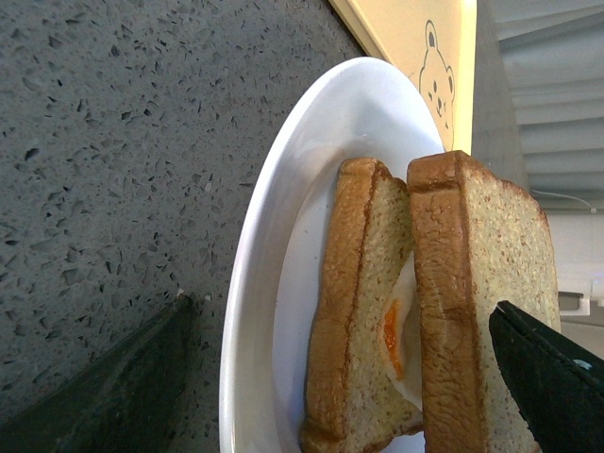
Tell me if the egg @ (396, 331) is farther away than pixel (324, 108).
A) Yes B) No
A
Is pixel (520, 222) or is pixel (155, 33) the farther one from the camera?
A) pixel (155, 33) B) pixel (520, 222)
B
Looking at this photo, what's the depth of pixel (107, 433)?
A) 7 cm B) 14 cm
A
